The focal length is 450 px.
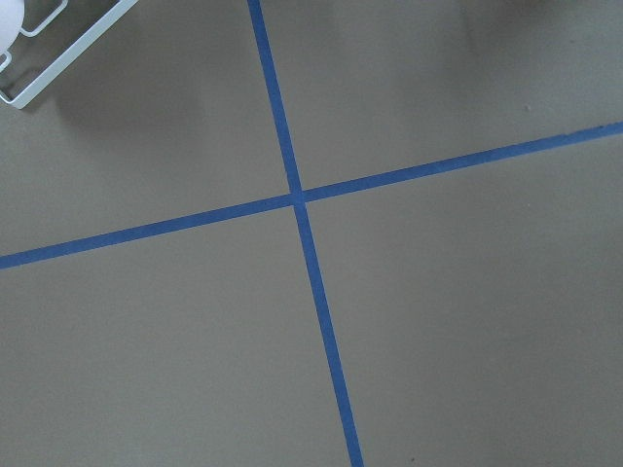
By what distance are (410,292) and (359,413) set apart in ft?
0.35

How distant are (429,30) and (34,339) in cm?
41.6

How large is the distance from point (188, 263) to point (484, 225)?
0.25 meters

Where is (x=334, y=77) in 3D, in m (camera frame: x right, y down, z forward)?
(0.019, -0.133, 0.380)

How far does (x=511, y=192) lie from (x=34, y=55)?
413 mm

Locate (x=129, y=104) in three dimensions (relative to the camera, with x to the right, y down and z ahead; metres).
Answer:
(-0.151, -0.109, 0.375)

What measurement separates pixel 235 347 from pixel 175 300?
62mm

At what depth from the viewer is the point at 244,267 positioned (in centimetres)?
37.3

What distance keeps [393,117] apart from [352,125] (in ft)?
0.12

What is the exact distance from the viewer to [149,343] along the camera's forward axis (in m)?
0.37

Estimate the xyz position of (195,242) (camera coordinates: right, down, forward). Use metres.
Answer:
(-0.096, 0.005, 0.372)

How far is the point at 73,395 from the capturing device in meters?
0.37

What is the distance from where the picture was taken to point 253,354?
1.215 feet

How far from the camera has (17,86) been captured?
37.3cm

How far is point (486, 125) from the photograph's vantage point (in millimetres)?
381

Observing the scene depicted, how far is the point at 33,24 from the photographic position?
1.221 ft

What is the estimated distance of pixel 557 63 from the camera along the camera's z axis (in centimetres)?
38.5

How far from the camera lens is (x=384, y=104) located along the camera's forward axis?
1.247 feet
